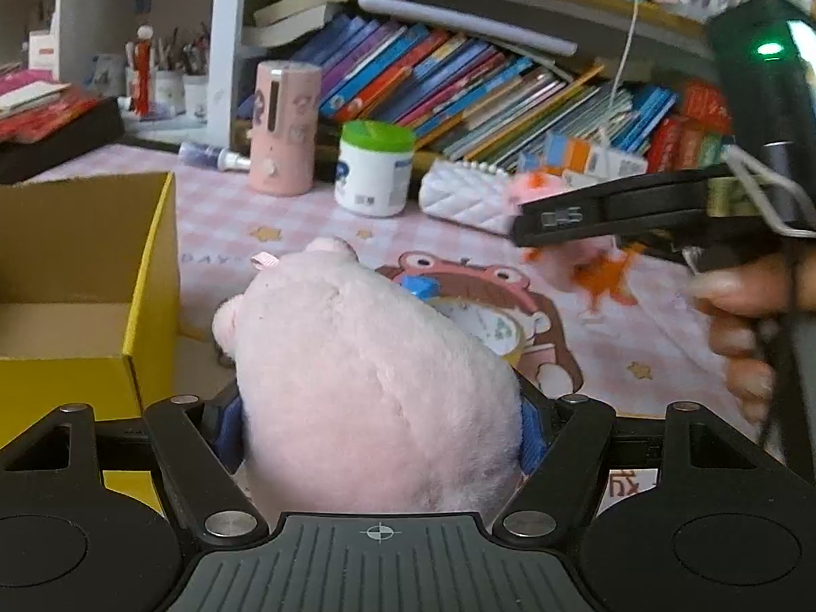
1. If x increases rightward in the image, is the image x of the chick minus the image x of the green-lidded white jar positive or negative?
positive
2. After mirroring the image left-to-right, is the pink cylinder @ (285, 129) on the left or right side?
right
3. If the green-lidded white jar were nudged slightly to the right in the image, would the gap between it and the chick in the photo shrink?
yes
4. If the image is turned a quarter turn counterclockwise, does the pink cylinder @ (285, 129) end up lower or higher than the white quilted purse?
lower
5. First claim: the chick is nearer the camera than the pink cylinder @ (285, 129). Second claim: the pink cylinder @ (285, 129) is nearer the camera than the chick. Which is false, the second claim or the first claim?
the second claim
